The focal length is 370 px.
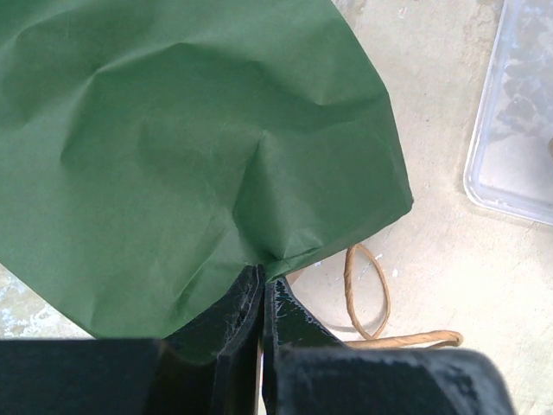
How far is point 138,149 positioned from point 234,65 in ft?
0.286

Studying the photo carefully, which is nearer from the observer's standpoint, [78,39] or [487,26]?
[78,39]

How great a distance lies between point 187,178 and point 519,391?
37.0 cm

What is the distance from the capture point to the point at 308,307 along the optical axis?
0.317m

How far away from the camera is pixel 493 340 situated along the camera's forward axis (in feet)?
1.130

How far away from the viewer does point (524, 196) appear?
1.116 feet

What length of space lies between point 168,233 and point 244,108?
0.099 m

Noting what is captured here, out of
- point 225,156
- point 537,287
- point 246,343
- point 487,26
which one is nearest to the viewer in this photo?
point 246,343

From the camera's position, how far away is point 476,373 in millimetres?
32

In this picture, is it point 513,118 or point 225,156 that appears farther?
point 513,118

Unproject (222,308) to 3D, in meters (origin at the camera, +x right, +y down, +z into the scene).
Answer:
(-0.014, 0.026, 0.098)

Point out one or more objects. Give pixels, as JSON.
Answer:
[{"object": "clear tray", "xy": [535, 104]}]

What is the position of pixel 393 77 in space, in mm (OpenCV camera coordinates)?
(100, -111, 316)

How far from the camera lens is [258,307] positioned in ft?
0.389

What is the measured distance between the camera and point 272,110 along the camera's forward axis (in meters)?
0.244

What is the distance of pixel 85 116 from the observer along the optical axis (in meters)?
0.255

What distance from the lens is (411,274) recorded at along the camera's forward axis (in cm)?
32.9

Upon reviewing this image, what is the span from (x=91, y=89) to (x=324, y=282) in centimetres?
22.9
